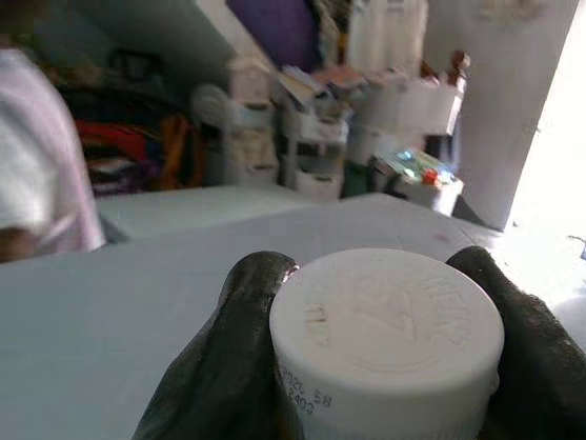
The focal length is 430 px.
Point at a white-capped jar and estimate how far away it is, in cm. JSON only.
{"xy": [385, 357], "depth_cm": 5.9}
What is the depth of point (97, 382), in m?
0.222
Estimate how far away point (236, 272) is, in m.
0.080
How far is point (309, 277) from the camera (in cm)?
7.4
